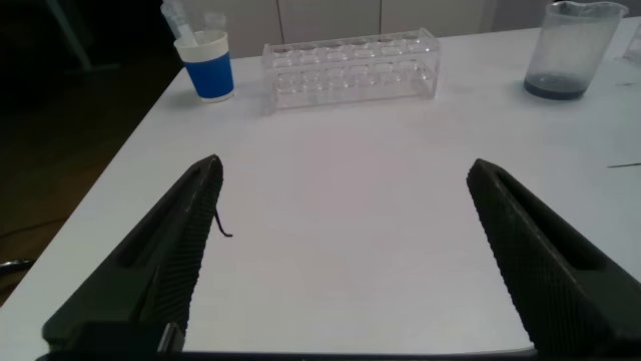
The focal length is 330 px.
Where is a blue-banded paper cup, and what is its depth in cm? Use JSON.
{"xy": [205, 56], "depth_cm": 46.0}
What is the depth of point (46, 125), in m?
2.23
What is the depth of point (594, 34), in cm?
36.5
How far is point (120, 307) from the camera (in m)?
0.06
